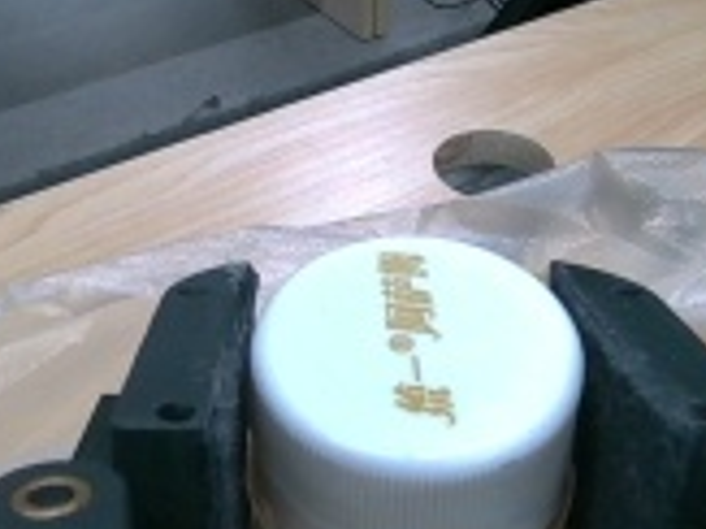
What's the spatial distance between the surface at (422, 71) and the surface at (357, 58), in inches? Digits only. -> 49.0
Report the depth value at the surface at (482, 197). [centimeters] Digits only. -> 23.7
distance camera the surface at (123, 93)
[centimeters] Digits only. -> 156.0
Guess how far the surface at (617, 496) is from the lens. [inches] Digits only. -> 3.1
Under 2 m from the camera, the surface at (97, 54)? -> Yes.
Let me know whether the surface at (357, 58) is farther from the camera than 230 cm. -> No.
